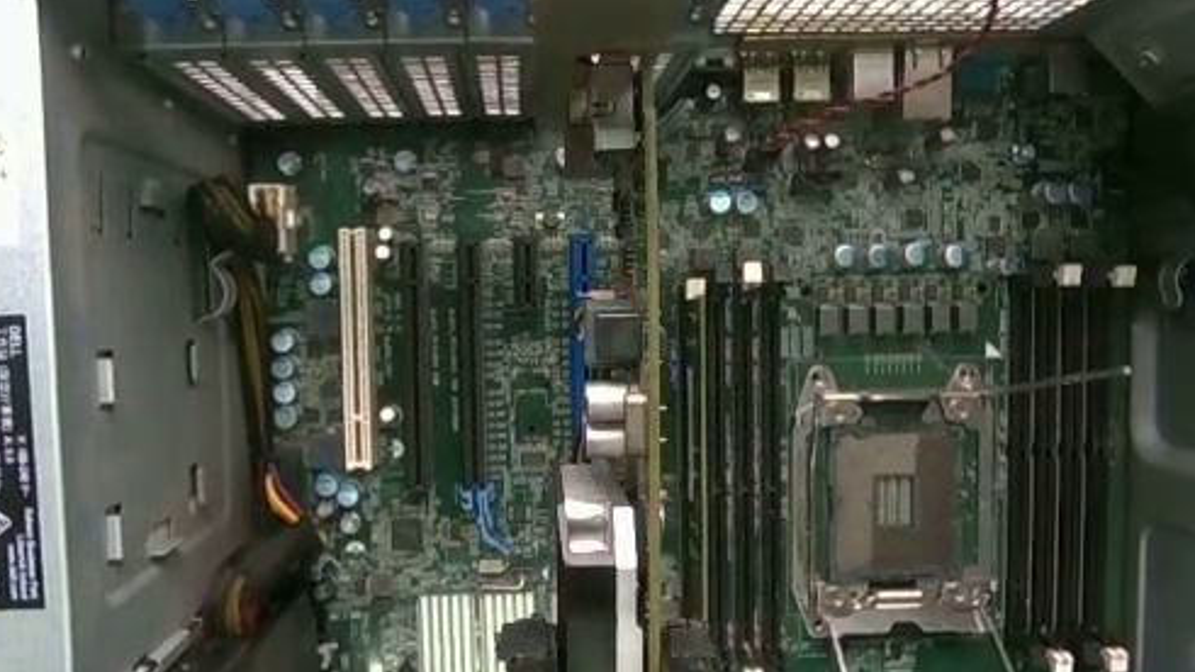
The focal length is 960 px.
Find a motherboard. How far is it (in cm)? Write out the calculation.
Location: (889, 283)
Edges: (276, 418), (1120, 418)
Span in the image = 1120 - 276 = 844 px
Physical span ~ 31.4 cm
Depth = focal length * physical span / span in the image = 960 * 31.4 / 844 = 35.7 cm
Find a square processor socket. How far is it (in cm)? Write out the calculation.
Location: (896, 480)
Edges: (896, 429), (896, 580)
Span in the image = 580 - 429 = 151 px
Physical span ~ 5.7 cm
Depth = focal length * physical span / span in the image = 960 * 5.7 / 151 = 36.2 cm
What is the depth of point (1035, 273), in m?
0.350
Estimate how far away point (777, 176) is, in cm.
35.1
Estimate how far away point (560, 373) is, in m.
0.353
